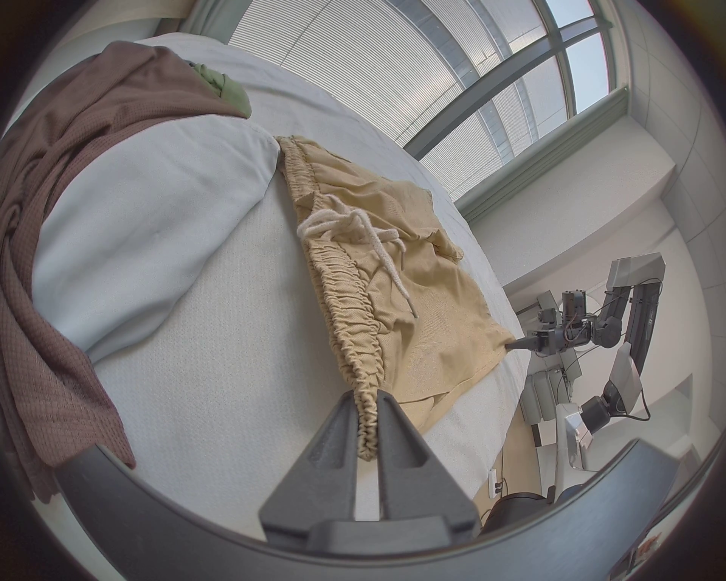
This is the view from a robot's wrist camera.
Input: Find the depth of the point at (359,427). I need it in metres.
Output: Its depth is about 0.068 metres.
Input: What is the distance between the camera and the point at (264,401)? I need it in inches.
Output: Somewhere near 3.7 inches.
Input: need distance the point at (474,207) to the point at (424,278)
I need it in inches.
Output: The distance is about 82.6 inches.
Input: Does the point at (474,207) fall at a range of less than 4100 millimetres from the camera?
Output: yes
